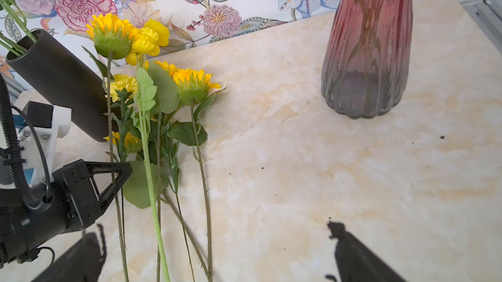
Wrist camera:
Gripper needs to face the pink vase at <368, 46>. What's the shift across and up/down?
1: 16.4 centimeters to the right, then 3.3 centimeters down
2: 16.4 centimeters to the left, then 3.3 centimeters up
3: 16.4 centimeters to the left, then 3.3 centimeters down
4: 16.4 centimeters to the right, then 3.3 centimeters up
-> 4
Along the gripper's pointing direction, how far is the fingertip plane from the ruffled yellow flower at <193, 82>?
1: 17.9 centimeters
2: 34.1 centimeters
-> 2
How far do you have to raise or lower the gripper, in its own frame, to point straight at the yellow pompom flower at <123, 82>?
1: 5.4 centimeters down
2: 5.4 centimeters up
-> 1
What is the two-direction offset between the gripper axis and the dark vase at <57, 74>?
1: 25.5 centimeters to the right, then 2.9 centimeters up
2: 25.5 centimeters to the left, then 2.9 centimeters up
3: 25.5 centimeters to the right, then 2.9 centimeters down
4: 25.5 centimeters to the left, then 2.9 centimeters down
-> 4
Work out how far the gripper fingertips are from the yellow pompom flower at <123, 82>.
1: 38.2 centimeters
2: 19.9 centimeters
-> 1
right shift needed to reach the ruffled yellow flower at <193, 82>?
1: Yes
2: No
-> 2
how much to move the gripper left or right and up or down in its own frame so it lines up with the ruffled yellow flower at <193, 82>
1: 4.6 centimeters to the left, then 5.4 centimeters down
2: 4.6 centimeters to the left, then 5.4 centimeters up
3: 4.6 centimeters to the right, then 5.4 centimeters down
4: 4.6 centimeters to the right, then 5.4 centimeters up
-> 1
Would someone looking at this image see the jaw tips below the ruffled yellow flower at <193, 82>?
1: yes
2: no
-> 1
